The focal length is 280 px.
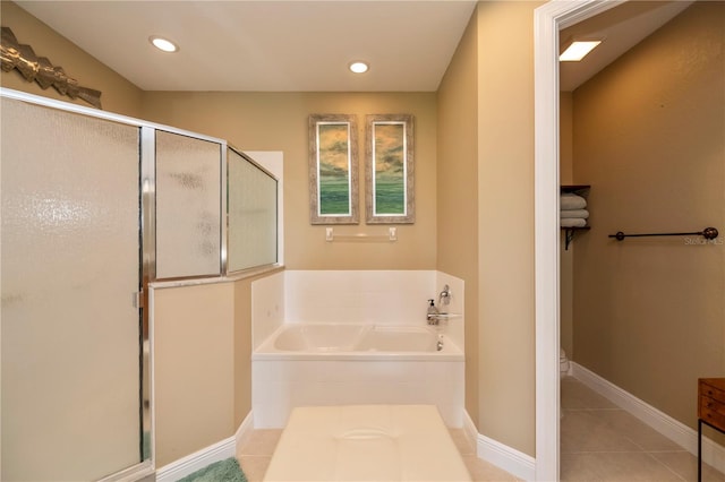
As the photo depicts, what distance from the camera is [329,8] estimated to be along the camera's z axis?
1631 mm

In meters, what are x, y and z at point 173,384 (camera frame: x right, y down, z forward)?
(-0.98, 0.75, 1.46)

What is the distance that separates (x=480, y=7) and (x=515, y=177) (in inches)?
38.8

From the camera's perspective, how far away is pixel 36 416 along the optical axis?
116cm

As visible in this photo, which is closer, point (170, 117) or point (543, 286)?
point (543, 286)

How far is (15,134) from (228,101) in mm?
1697

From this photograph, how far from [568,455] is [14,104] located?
316cm

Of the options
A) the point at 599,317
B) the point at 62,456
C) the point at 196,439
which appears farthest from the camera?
the point at 599,317

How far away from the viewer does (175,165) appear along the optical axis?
150 cm

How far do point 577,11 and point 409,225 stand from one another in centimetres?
170

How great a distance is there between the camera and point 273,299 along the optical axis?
229cm

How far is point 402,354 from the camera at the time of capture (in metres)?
1.85

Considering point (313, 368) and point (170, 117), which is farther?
point (170, 117)

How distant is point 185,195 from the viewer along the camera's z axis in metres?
1.54

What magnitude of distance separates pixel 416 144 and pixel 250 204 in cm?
155

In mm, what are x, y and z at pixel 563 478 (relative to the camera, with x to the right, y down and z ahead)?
(1055, 1245, 1468)

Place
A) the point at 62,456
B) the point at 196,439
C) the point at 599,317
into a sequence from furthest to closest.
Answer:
the point at 599,317, the point at 196,439, the point at 62,456

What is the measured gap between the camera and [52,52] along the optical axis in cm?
182

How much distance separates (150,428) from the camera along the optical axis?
1.39m

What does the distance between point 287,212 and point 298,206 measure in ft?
0.39

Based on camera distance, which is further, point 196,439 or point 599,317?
point 599,317

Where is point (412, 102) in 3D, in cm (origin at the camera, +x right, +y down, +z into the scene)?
(46, -128, 257)

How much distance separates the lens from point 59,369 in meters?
1.20
